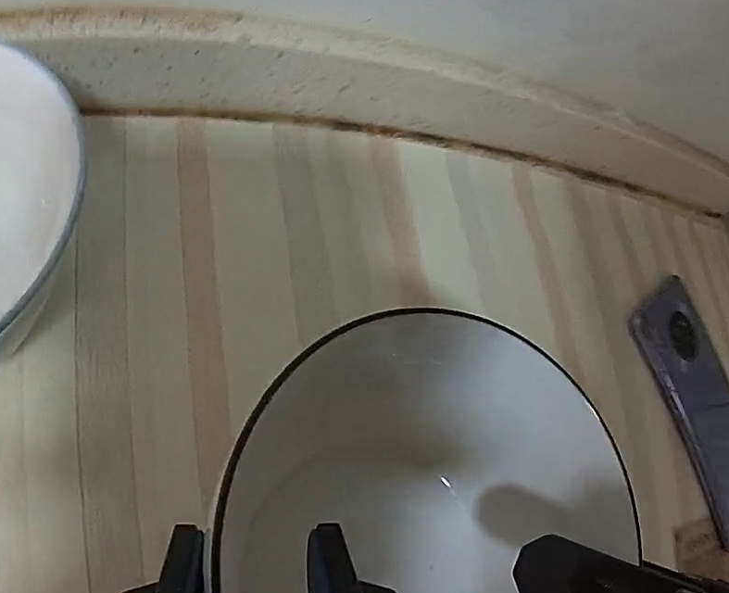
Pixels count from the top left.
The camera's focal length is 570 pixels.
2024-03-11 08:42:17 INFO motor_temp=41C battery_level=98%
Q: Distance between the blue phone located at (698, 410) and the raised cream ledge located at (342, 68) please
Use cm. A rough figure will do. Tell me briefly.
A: roughly 28 centimetres
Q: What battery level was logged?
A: 98%
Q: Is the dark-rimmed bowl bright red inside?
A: No, the inside of the dark-rimmed bowl is white.
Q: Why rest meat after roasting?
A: Resting lets the juices settle back through the meat, so fewer run out when it's carved.
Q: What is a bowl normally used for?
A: A bowl is normally used for holding or serving food.
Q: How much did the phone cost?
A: The photo can't show what the phone cost.
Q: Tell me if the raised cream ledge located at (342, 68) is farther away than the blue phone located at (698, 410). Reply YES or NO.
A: NO.
